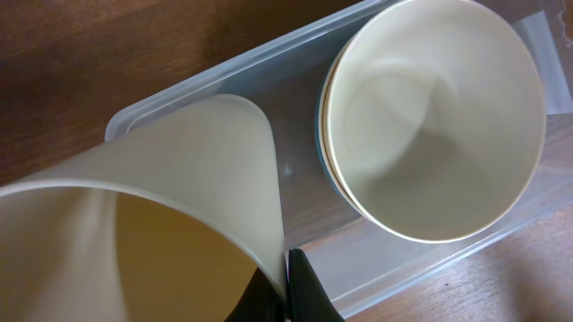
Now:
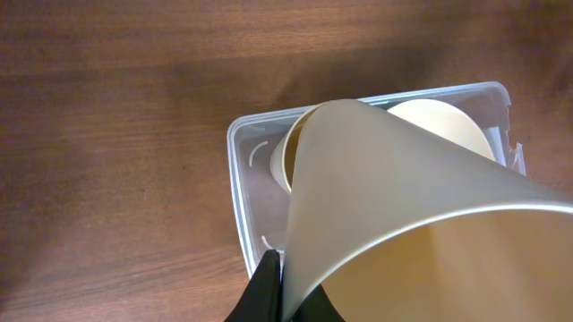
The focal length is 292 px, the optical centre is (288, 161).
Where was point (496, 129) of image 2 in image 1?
[539, 16]
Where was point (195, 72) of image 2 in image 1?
[80, 49]
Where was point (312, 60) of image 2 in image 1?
out of view
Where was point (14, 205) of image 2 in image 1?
out of view
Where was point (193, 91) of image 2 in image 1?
[87, 78]
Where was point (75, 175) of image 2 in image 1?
out of view
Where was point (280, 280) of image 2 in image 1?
on the gripper
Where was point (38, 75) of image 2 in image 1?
out of view
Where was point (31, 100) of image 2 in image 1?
out of view
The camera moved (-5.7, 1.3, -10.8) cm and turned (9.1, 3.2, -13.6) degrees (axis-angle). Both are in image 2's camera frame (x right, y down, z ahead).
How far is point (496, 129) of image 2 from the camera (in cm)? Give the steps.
In image 1: (539, 16)
Lens distortion: small
Corrected for the turn = (539, 16) rotated by (-9.1, -3.2, 13.6) degrees = (521, 129)
Parallax in x = 521 - 496 = 25 px
Pixels from centre = 521 - 288 = 233 px
Depth = (focal length * move right - pixels from centre * move ahead) / parallax = (292 * (-5.7) - 233 * (-10.8)) / 25 = (-1664.4 - (-2516.4)) / 25 = 852 / 25 = 34.1 cm
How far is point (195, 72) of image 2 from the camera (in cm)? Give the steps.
In image 1: (80, 49)
Lens distortion: small
Corrected for the turn = (80, 49) rotated by (-9.1, -3.2, 13.6) degrees = (95, 50)
Parallax in x = 95 - 195 = -100 px
Pixels from centre = 95 - 288 = -193 px
Depth = (focal length * move right - pixels from centre * move ahead) / parallax = (292 * (-5.7) - (-193) * (-10.8)) / (-100) = (-1664.4 - 2084.4) / (-100) = -3748.8 / (-100) = 37.5 cm
